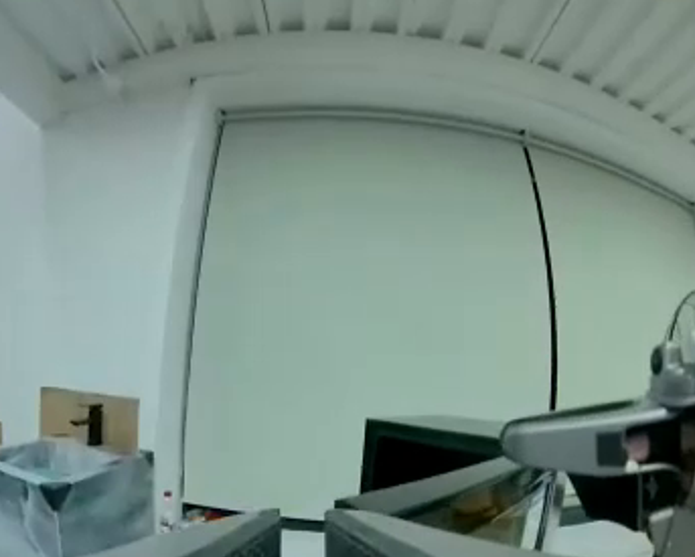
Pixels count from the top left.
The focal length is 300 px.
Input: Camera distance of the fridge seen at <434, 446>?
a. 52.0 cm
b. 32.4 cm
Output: a. 52.0 cm
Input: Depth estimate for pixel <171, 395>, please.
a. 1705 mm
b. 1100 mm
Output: b. 1100 mm
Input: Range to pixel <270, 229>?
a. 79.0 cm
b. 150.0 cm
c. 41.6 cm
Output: b. 150.0 cm
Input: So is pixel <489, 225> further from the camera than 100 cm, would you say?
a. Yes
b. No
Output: a. Yes
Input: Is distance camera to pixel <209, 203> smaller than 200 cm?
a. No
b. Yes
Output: b. Yes
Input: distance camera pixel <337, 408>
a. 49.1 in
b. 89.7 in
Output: a. 49.1 in
